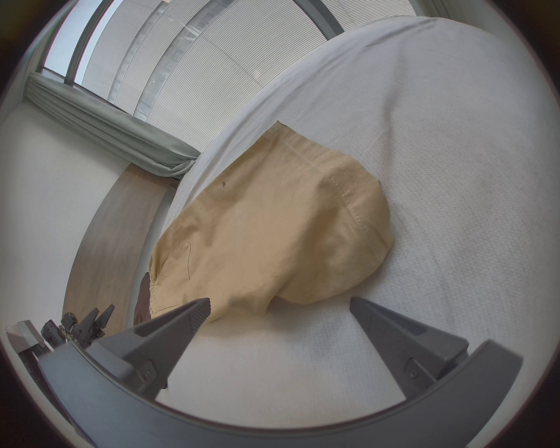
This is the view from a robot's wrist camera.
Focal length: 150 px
From the camera, how far is pixel column 239, row 206? Answer in centimeters.
21.4
Give me the direct distance from pixel column 400, row 175 to pixel column 239, row 206. Answer in centimeters.
19.3
pixel column 310, row 220 further than 5 cm from cam
Yes.
Report the depth value at pixel column 362, row 137. Answer in centimeters.
12.0
From the camera's point of view, is pixel column 196, row 104 or pixel column 364, row 301 farther away?
pixel column 196, row 104
How far from the camera would you say pixel column 400, row 175 is? Answer in centimeters.
8.7
what depth is pixel column 408, row 178 at
Answer in centimeters.
8.3
Give an estimate of the distance between pixel column 364, row 301 and pixel column 196, row 104. Answer in centimeters.
130.9
